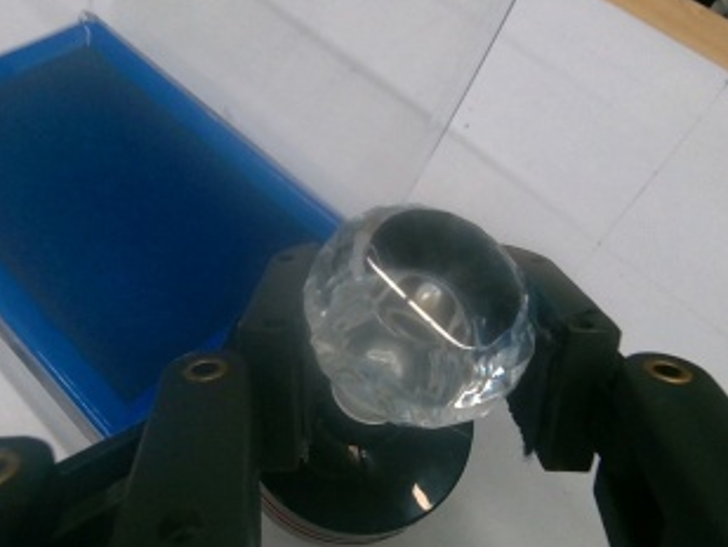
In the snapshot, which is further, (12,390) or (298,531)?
(12,390)

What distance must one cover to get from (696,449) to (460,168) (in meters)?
0.149

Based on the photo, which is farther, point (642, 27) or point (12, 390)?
point (642, 27)

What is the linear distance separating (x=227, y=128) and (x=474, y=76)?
0.382ft

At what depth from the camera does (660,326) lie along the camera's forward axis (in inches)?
6.66

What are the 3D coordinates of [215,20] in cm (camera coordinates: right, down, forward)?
(-6.3, -10.8, 21.7)

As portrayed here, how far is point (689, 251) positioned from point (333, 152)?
136mm

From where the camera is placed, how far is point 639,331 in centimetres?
16.7

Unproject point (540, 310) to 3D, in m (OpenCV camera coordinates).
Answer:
(0.029, 0.006, 0.083)

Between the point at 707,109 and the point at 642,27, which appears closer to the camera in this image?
the point at 707,109

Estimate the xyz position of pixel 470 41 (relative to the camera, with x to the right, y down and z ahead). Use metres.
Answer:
(0.049, -0.107, 0.236)

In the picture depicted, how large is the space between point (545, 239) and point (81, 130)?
0.513ft

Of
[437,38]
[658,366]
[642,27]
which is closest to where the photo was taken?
[658,366]

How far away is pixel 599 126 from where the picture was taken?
0.715 ft

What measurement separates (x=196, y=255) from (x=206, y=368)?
0.075 meters

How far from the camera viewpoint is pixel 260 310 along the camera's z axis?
0.269ft

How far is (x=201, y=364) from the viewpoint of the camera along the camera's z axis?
7.3 cm

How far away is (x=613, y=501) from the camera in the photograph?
2.66 inches

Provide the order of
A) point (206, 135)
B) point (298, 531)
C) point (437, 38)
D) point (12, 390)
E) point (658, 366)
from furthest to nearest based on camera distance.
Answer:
point (437, 38) → point (206, 135) → point (12, 390) → point (298, 531) → point (658, 366)

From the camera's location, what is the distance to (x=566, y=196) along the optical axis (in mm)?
193

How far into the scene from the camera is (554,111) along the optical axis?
21.9 centimetres

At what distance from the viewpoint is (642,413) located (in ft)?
0.206

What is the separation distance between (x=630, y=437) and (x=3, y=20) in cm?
25.0
